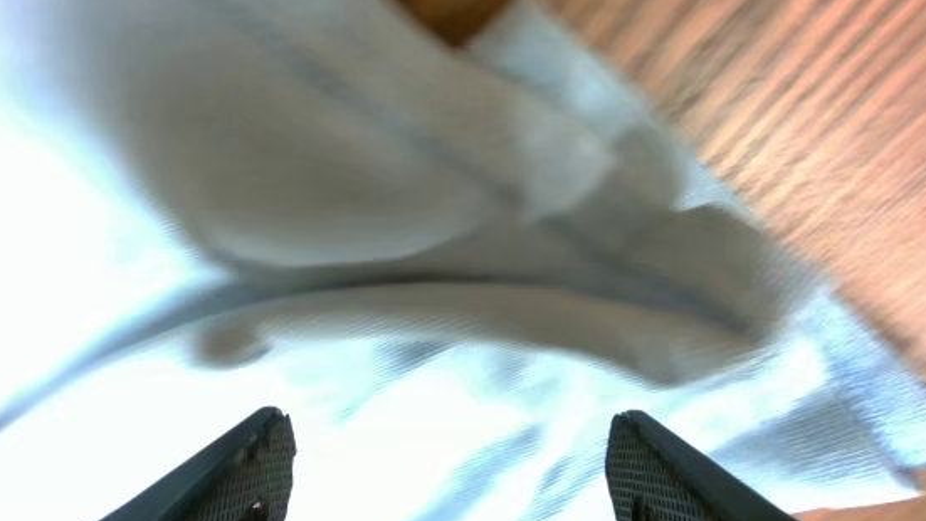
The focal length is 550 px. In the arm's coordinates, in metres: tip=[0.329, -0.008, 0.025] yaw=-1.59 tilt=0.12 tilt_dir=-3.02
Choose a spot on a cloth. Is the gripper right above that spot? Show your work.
Cloth: at (269, 205)
Going straight down, the gripper lands at: (447, 346)
Error right in the image ≈ -0.034 m
Error up in the image ≈ 0.030 m
Image right, in the arm's axes = (cos(yaw), sin(yaw)) = (cos(-1.59), sin(-1.59)) = (-0.019, -1.000)
Image up, in the arm's axes = (-sin(yaw), cos(yaw)) = (1.000, -0.019)
Move = error right × image right + error up × image up = -0.034 × (-0.019, -1.000) + 0.030 × (1.000, -0.019) = (0.031, 0.033) m
New position = tip + move = (0.329, -0.008) + (0.031, 0.033) = (0.360, 0.025) m
Distance to move = √(0.031² + 0.033²) = 0.045 m
Lined up (within 0.02 m)? 0.045 ≥ 0.02, so no
